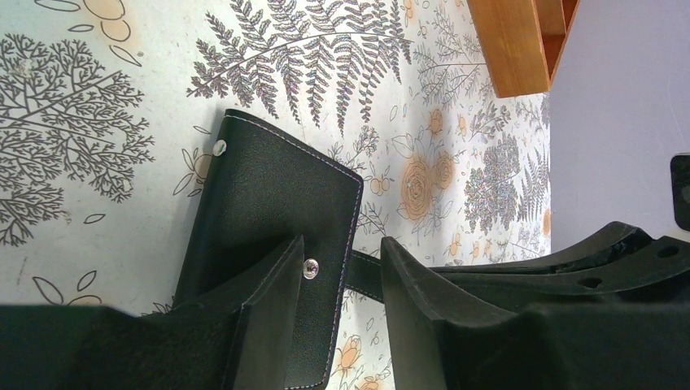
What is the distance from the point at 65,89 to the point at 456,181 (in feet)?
0.848

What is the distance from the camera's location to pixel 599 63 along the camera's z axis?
0.492 m

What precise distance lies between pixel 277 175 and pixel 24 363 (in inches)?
4.59

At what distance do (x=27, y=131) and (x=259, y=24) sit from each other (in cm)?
9.3

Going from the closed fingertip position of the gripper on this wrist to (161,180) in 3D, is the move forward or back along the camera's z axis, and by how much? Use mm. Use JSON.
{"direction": "back", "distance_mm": 26}

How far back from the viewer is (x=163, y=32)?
0.398 ft

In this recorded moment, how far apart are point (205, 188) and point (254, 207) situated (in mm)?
19

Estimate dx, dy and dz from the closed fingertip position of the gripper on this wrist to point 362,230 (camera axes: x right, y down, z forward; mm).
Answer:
(11, 0, 56)

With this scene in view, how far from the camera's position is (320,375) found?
0.530 ft

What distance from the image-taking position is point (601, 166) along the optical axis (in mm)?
520

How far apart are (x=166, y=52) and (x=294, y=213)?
0.251 feet

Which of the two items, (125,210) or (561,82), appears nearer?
(125,210)

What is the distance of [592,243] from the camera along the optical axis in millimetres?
182

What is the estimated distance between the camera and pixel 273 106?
0.514 feet

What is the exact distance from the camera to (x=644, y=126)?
477 mm

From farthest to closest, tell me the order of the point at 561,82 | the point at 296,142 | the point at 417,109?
the point at 561,82 → the point at 417,109 → the point at 296,142

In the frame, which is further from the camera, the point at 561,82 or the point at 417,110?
the point at 561,82

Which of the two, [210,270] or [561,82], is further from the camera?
[561,82]

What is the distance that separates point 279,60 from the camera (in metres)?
0.158

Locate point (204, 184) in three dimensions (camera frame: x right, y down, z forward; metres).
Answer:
(-0.055, -0.006, 0.134)

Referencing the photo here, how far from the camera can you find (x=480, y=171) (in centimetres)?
33.0

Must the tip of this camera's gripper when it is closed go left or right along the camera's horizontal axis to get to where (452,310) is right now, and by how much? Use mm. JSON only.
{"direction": "right", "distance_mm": 24}

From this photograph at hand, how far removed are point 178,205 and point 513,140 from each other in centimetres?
37.4

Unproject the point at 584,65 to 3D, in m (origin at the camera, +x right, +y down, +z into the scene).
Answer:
(0.345, -0.194, 0.503)

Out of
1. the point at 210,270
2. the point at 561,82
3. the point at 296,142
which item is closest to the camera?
the point at 210,270

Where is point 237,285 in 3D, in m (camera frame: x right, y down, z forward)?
(-0.029, 0.023, 0.091)

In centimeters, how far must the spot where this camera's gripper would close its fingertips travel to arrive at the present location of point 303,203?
2.4
